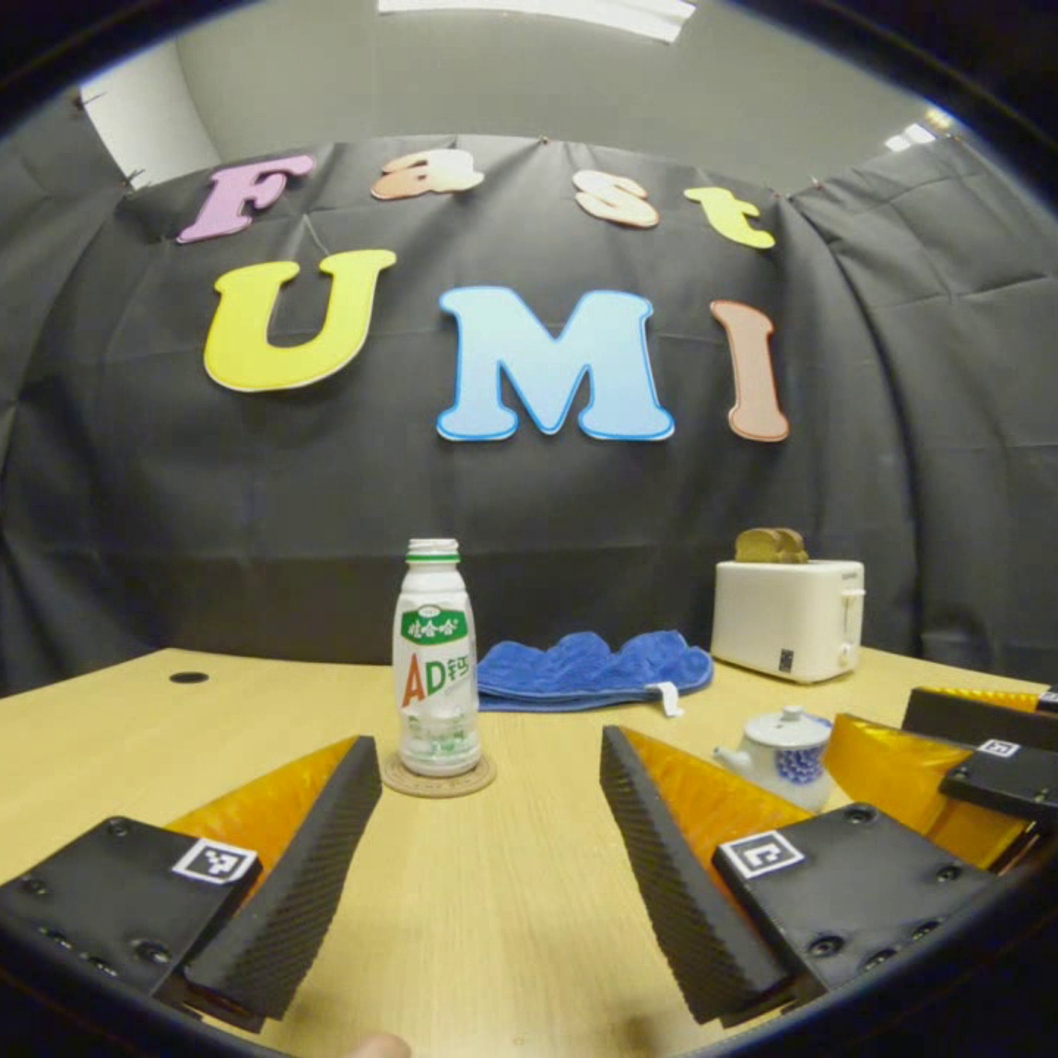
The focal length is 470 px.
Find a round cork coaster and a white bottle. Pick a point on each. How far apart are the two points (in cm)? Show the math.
Round cork coaster: pixel (437, 786), depth ~ 28.9 cm
White bottle: pixel (434, 661), depth ~ 30.5 cm
Difference across the image ~ 10.6 cm
Depth difference = 30.5 - 28.9 = 1.6 cm
Straight-line distance = sqrt(difference across the image**2 + depth difference**2) = sqrt(10.6**2 + 1.6**2) = 10.7 cm
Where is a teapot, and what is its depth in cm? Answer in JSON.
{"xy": [782, 753], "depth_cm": 19.0}
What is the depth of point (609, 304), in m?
0.664
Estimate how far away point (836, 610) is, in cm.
42.4
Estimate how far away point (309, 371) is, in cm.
64.6
